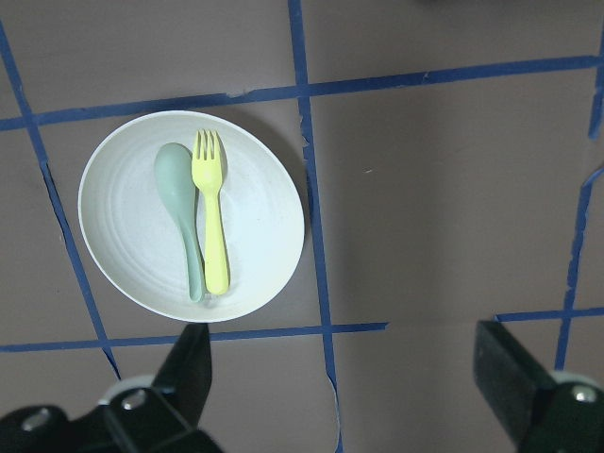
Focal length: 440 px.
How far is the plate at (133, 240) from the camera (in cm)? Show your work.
Actual size ≈ 19.5 cm
Edges: (79, 216), (302, 216)
Size in pixels = 302 - 79 = 223 px
Depth = focal length * actual size / size in pixels = 440 * 19.5 / 223 = 38.5 cm
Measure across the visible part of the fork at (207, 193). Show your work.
Actual size ≈ 15.3 cm
Edges: (204, 130), (214, 293)
Size in pixels = sqrt((214 - 204)^2 + (293 - 130)^2) = 163 px
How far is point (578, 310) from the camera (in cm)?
43.5
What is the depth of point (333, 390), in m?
0.487
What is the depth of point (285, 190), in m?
0.383
